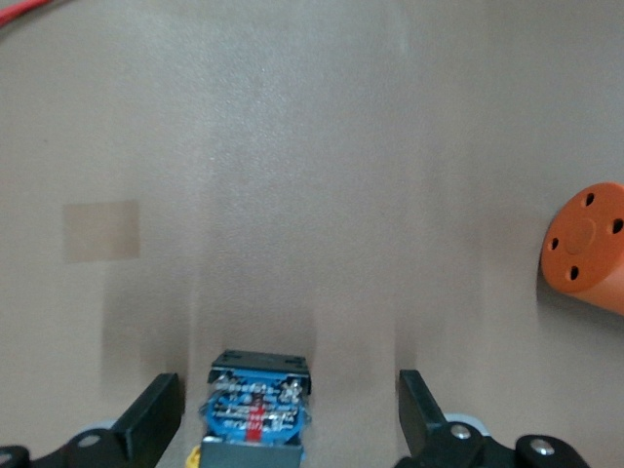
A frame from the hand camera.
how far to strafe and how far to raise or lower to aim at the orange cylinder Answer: I'd say 11.3 cm right and 6.3 cm up.
